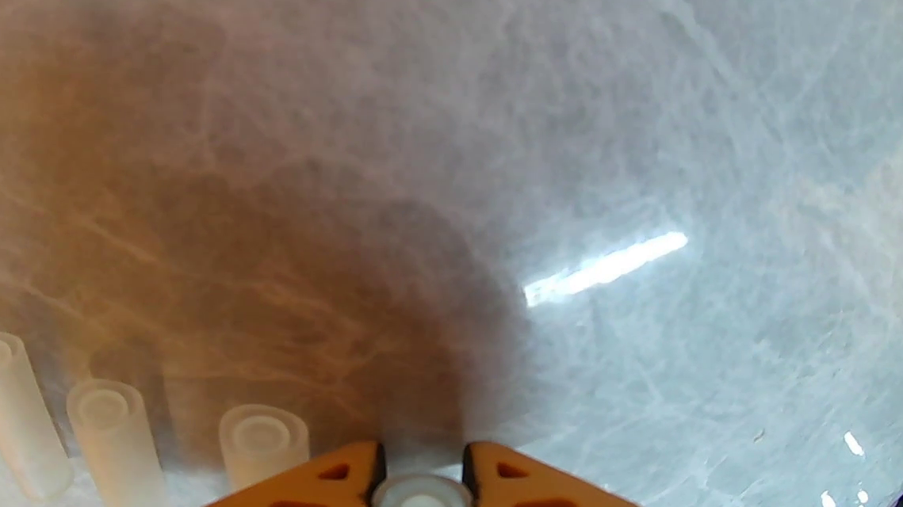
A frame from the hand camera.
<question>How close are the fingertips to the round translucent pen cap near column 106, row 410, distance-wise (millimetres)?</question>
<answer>Close to 53 mm.</answer>
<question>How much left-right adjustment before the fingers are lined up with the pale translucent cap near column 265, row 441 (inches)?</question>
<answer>0.8 in left, more or less.</answer>
